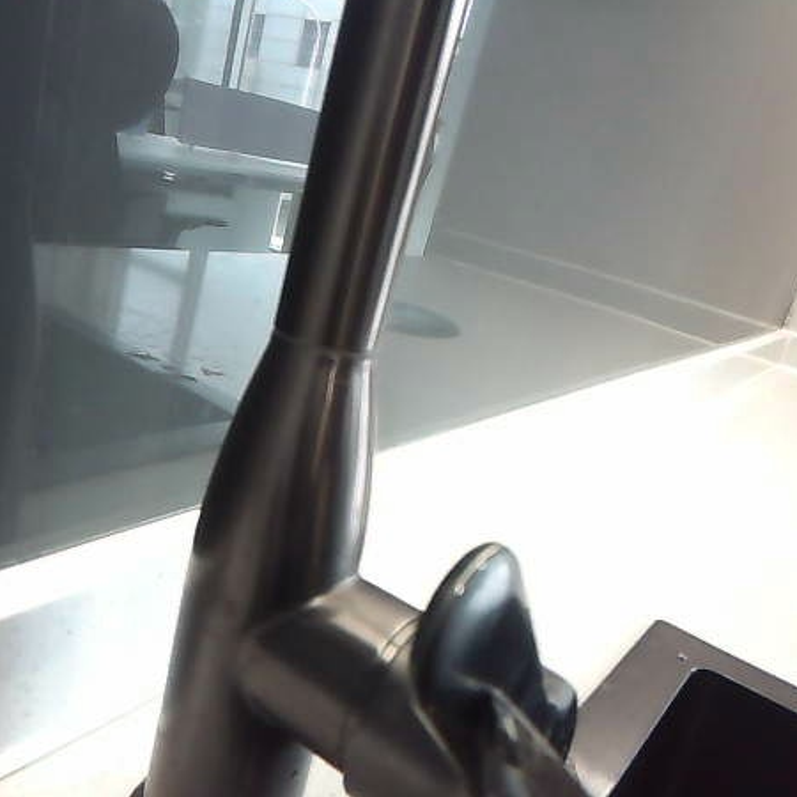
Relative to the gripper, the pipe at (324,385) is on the right.
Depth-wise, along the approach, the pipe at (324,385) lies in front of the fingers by 9 cm.
